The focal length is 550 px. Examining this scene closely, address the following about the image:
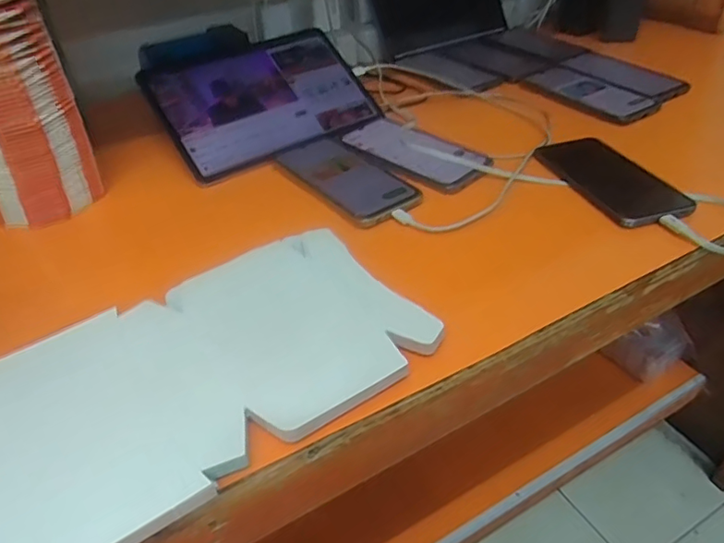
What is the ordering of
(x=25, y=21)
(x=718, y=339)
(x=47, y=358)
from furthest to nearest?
(x=718, y=339)
(x=25, y=21)
(x=47, y=358)

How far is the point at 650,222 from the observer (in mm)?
481

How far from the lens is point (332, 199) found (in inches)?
20.74

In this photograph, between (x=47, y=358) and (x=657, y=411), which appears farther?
(x=657, y=411)

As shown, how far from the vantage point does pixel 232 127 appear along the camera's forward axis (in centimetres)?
60.8

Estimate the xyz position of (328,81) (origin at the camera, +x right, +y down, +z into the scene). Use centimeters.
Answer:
(-4.1, -23.3, 67.0)

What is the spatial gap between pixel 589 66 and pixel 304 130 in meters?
0.41

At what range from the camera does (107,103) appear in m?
0.81

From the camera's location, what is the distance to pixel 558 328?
40.6 cm

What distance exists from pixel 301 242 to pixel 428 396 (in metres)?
0.18

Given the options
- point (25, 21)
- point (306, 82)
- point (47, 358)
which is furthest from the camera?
point (306, 82)

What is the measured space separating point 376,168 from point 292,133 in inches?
4.68

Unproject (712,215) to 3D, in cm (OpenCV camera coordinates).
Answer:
(32.6, -5.2, 50.8)

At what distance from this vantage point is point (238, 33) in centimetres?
75.7

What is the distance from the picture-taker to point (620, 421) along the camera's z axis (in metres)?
1.07

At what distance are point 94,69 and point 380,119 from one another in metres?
0.45

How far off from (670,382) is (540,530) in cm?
39.6

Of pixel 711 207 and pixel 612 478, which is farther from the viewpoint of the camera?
pixel 612 478

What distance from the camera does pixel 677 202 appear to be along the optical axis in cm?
51.4

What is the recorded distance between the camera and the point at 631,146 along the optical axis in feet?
4.38

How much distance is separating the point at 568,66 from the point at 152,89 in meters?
0.54

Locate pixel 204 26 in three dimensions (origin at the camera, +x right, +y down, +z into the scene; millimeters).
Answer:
(-224, -349, 776)

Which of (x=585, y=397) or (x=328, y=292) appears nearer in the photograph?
(x=328, y=292)
